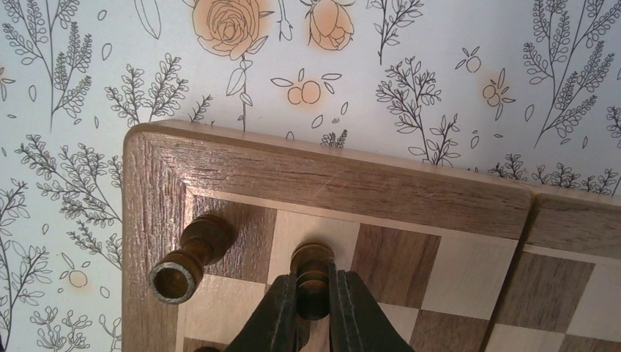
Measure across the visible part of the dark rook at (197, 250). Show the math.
Real size: about 3.4 cm
Opposite edges: (159, 298), (223, 219)
Apparent size = sqrt((223 - 159)^2 + (298 - 219)^2) = 102 px
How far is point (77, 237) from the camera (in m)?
0.14
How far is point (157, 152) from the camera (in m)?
0.11
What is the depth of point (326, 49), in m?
0.12
